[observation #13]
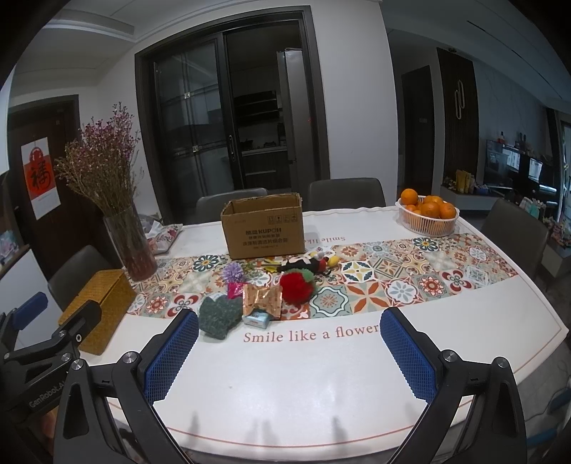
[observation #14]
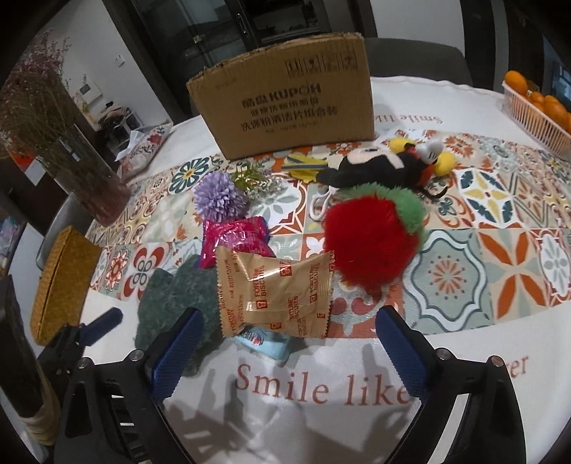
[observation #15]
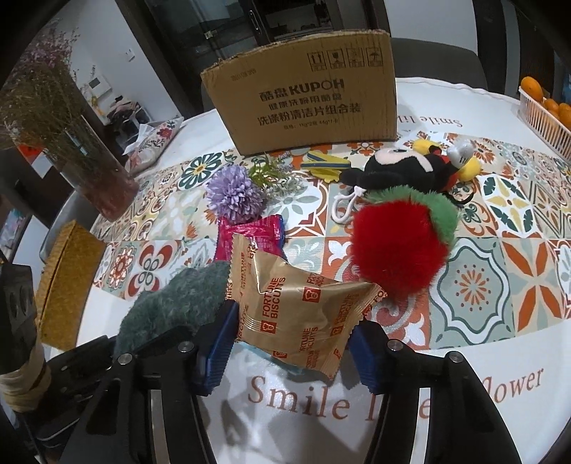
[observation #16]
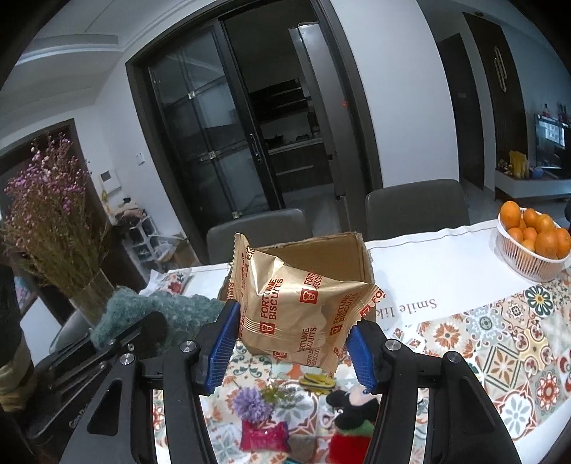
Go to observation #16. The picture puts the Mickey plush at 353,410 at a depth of 20.8 cm.
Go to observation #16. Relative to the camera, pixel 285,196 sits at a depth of 339.6 cm.
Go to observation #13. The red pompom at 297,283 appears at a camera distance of 47.3 cm.
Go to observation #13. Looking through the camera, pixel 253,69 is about 274.5 cm away.
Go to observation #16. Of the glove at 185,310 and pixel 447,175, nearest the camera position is the glove at 185,310.
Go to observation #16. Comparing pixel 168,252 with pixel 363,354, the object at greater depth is pixel 168,252.
